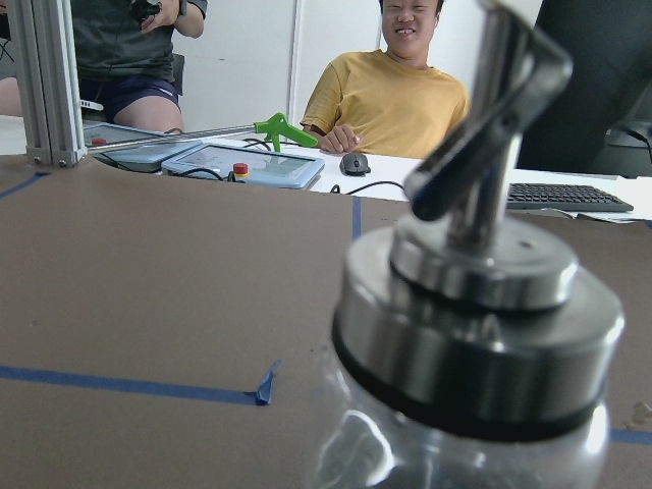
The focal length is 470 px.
Next, the distance between the spot at pixel (161, 397) and the spot at pixel (217, 360). (in inches) -> about 1.8 in
Tell me whether the spot at pixel (107, 273) is closer to the camera than the spot at pixel (333, 455). Yes or no? -> no
Pick the nearer of the spot at pixel (219, 263) and the spot at pixel (194, 166). -> the spot at pixel (219, 263)
Give the depth of the spot at pixel (362, 126) relative to the camera. (in inches) -> about 56.3 in
Depth of the spot at pixel (217, 360) from the viewer (inches)? -> about 12.2 in
Judging from the image, how far is the spot at pixel (219, 263) from the spot at pixel (362, 126) (inches)? -> about 42.7 in
Does the spot at pixel (161, 397) fall at a range of less than 6.4 in from the camera? Yes or no? -> no
